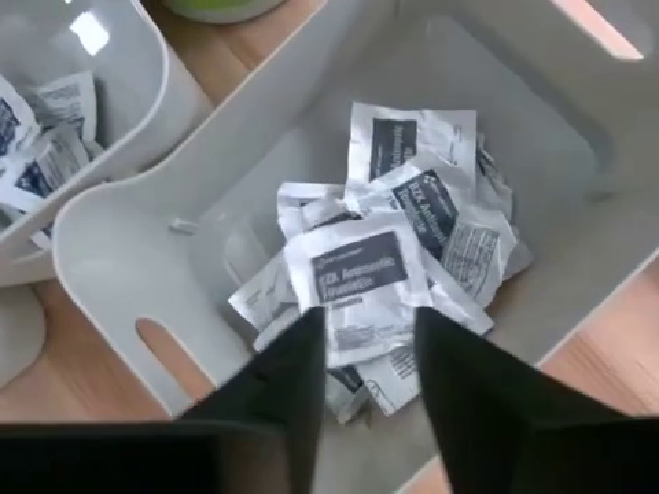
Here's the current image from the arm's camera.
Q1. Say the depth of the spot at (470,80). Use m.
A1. 0.207 m, roughly.

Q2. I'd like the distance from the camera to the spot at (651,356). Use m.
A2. 0.194 m, roughly.

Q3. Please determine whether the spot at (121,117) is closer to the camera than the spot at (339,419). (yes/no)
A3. no

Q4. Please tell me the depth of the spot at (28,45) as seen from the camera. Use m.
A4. About 0.238 m from the camera.

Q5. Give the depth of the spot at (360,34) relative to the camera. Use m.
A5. The depth is 0.194 m.

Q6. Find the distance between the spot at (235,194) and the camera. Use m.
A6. Roughly 0.218 m from the viewpoint.

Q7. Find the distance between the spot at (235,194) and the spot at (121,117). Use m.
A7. Around 0.074 m.

